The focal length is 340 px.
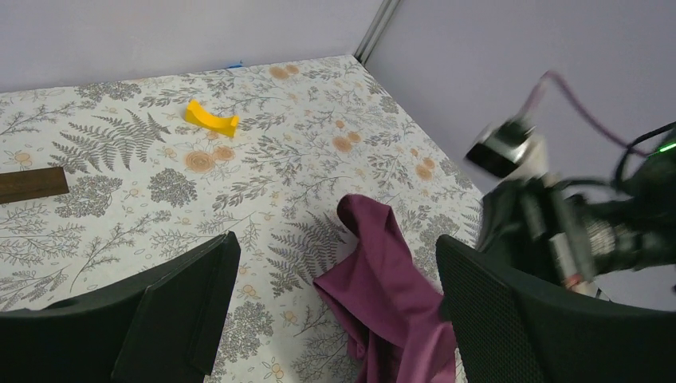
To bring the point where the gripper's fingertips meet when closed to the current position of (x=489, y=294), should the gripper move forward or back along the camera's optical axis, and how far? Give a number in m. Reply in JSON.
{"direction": "back", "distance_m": 0.055}

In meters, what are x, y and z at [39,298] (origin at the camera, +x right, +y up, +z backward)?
(-0.289, -0.099, -0.326)

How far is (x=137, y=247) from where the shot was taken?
15.30 inches

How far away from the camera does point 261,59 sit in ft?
2.227

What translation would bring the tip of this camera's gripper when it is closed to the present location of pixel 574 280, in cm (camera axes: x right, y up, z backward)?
(16.3, -3.9, -8.3)

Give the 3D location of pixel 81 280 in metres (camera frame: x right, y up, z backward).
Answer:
(-0.265, -0.087, -0.348)

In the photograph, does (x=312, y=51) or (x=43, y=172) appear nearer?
(x=43, y=172)

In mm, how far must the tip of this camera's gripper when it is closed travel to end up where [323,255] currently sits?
345

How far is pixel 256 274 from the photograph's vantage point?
430 millimetres

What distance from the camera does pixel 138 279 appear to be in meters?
0.093

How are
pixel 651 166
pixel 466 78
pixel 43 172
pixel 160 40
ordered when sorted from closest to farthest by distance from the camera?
pixel 651 166, pixel 43 172, pixel 160 40, pixel 466 78

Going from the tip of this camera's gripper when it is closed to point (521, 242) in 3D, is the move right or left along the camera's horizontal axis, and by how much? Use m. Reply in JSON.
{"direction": "right", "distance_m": 0.140}

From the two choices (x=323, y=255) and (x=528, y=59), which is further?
(x=528, y=59)

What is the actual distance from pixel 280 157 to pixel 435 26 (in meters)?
0.484

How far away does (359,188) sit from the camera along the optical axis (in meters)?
0.597

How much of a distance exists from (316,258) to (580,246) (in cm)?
31.9

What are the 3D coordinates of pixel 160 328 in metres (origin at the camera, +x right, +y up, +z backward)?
(-0.045, -0.034, -0.086)

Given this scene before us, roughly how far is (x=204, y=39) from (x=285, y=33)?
0.171 meters

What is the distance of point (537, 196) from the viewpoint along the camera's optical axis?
261 millimetres

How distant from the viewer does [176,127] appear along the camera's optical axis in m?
0.508

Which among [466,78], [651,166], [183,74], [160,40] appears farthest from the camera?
[466,78]

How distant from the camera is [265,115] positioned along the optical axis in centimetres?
60.4

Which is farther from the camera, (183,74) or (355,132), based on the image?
(355,132)

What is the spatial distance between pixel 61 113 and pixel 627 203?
62.4 cm

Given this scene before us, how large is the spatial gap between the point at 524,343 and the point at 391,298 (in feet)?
1.171

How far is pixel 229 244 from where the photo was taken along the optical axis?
0.455 feet

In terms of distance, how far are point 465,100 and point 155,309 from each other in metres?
0.798
